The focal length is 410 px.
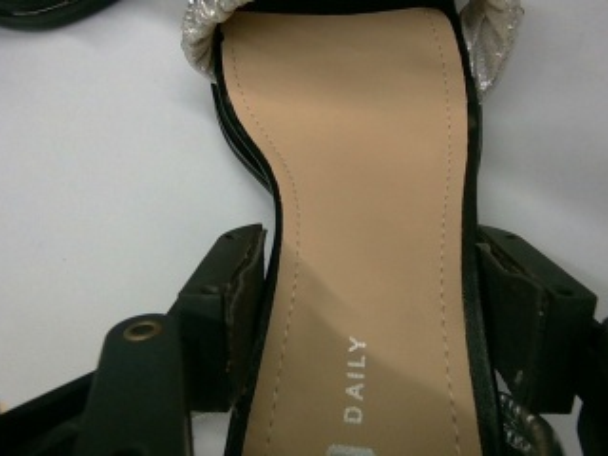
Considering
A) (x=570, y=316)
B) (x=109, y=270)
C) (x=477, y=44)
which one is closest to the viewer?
(x=570, y=316)

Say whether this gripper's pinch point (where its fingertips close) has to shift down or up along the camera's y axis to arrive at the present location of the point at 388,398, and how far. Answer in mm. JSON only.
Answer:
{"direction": "down", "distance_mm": 24}

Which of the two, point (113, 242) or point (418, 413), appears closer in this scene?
point (418, 413)

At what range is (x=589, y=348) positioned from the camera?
2.50 inches

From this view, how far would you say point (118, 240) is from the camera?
14.8 cm

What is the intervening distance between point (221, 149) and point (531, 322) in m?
0.11

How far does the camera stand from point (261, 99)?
0.12 metres

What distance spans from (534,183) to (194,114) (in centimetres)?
11.9

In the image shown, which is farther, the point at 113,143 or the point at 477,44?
the point at 113,143

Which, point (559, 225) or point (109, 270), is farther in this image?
point (109, 270)

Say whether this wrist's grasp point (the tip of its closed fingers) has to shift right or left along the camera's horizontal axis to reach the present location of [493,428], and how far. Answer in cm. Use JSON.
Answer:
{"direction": "right", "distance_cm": 1.7}

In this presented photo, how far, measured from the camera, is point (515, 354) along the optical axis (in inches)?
2.84

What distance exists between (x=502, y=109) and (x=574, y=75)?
2.6 centimetres

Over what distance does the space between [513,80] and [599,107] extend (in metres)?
0.03

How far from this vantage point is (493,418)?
6.9 centimetres

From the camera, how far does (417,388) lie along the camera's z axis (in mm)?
73

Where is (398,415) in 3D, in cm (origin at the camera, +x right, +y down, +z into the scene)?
(1.6, 3.3, 7.1)

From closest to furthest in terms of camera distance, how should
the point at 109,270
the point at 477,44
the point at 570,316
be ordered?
the point at 570,316 → the point at 477,44 → the point at 109,270

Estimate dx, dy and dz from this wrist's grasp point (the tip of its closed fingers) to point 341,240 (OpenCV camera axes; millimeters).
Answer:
(-7, -4, -22)

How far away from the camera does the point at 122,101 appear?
0.16 metres

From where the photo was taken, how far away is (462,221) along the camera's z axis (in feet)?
0.29

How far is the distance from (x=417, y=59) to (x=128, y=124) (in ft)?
0.35

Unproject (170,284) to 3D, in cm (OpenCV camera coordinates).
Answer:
(-4.4, 1.9, 14.0)

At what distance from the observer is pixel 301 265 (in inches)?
3.43

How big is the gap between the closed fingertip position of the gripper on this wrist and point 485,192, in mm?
46

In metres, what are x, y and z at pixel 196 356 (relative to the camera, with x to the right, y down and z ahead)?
(-0.018, 0.022, 0.072)

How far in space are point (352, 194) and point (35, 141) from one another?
14.0cm
